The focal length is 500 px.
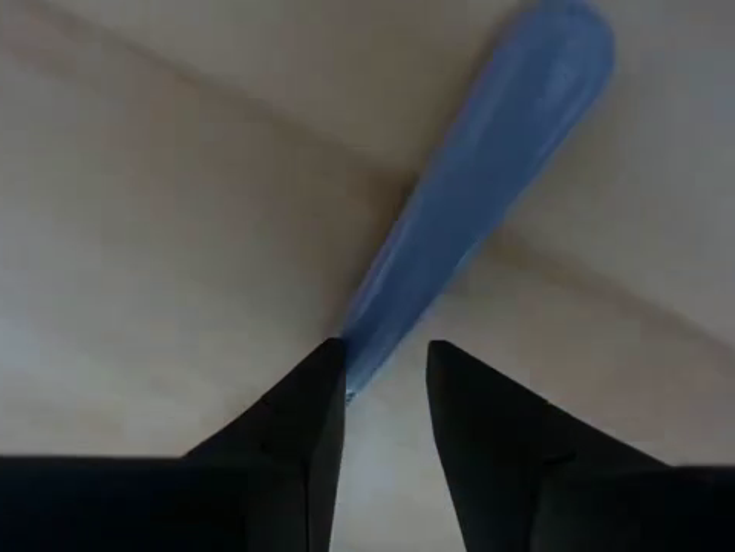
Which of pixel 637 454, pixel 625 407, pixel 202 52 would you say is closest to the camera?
pixel 637 454

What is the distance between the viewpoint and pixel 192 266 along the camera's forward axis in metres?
0.107

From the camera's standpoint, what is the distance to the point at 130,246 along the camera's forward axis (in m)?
0.104

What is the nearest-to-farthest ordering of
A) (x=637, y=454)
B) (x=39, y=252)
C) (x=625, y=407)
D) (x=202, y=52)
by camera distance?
(x=637, y=454) → (x=202, y=52) → (x=39, y=252) → (x=625, y=407)

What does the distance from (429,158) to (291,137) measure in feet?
0.086

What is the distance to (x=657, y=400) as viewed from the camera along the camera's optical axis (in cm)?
13.3

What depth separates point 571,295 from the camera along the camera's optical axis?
113 millimetres

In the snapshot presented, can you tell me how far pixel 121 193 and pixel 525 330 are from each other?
0.307ft

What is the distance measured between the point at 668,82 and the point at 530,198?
30 millimetres

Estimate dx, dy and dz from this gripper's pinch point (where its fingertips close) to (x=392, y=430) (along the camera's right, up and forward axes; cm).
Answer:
(0.1, -2.3, 2.8)

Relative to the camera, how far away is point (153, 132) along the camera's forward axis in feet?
0.296

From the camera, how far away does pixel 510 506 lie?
0.066 m

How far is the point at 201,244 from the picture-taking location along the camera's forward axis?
104mm

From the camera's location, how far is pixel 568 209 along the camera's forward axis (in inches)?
3.97

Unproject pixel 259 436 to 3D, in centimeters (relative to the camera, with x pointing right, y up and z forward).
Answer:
(-1.4, -2.1, 6.3)

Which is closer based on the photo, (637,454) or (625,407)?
(637,454)

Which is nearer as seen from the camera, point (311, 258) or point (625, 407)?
point (311, 258)

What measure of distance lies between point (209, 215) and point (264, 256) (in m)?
0.014

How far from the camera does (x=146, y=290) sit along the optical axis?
11.0cm

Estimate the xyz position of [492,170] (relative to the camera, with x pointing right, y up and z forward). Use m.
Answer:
(0.023, 0.019, 0.092)

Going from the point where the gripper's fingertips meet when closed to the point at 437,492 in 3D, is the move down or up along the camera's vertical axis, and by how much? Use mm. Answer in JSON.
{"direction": "down", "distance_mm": 48}

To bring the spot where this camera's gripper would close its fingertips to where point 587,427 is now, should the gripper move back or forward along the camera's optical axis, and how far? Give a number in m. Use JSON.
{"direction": "back", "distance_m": 0.041}

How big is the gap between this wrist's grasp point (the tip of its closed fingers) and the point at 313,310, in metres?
0.023

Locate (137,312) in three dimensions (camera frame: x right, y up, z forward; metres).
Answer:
(-0.054, -0.008, 0.113)

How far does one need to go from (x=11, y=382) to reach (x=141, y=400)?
3.4 centimetres

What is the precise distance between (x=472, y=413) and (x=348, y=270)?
0.043 m
